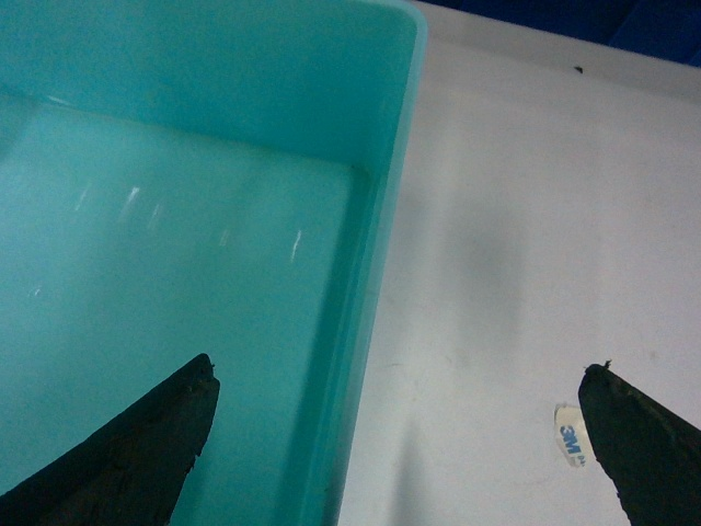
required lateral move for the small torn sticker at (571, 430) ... right
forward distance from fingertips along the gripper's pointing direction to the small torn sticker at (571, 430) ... 6.8 cm
